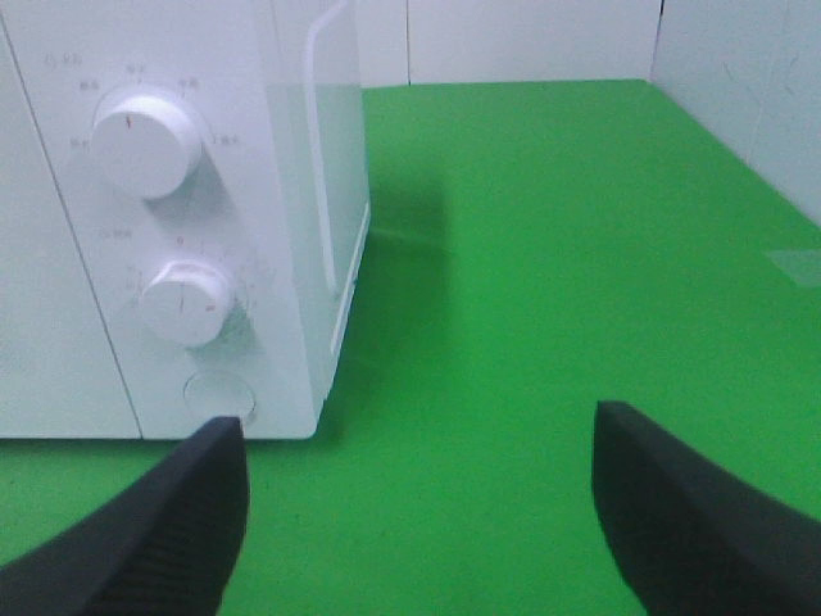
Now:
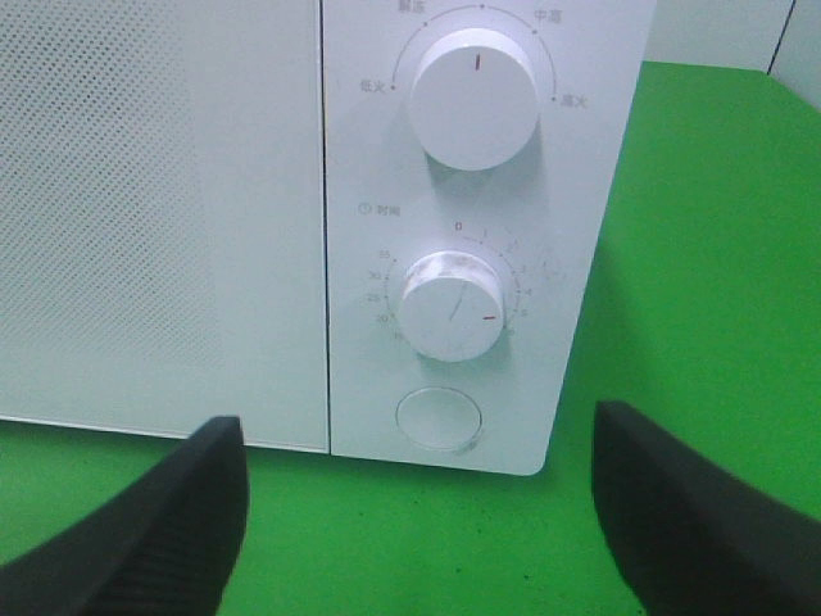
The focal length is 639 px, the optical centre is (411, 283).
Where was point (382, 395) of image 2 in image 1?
[168, 383]
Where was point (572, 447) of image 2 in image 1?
[364, 413]
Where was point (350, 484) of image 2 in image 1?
hidden
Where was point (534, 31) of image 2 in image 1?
[182, 95]
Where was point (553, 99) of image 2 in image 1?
[214, 141]
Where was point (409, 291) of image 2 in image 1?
[143, 294]
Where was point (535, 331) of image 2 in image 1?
[267, 317]
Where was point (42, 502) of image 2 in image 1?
out of view
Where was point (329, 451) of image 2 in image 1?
[140, 435]
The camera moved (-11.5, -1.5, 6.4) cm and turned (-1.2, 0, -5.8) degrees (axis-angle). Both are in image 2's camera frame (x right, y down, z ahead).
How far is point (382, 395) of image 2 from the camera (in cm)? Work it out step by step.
Match in image 1: (168, 383)
Lens distortion: small
Without the rotation = (168, 383) rotated by (1.2, 0, 5.8) degrees = (160, 344)
Shift in x = 160 − 382 = -222 px
Pixels from centre = 160 − 411 = -251 px
Depth = (focal length × move right − pixels from centre × move ahead) ÷ shift = (639 × (-11.5) − (-251) × 6.4) ÷ (-222) = (-7348.5 − (-1606.4)) ÷ (-222) = -5742.1 ÷ (-222) = 25.9 cm
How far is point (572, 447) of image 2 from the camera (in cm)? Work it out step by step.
Match in image 1: (364, 413)
Lens distortion: small
Without the rotation = (364, 413) rotated by (1.2, 0, 5.8) degrees = (352, 394)
Shift in x = 352 − 572 = -220 px
Pixels from centre = 352 − 411 = -59 px
Depth = (focal length × move right − pixels from centre × move ahead) ÷ shift = (639 × (-11.5) − (-59) × 6.4) ÷ (-220) = (-7348.5 − (-377.6)) ÷ (-220) = -6970.9 ÷ (-220) = 31.7 cm
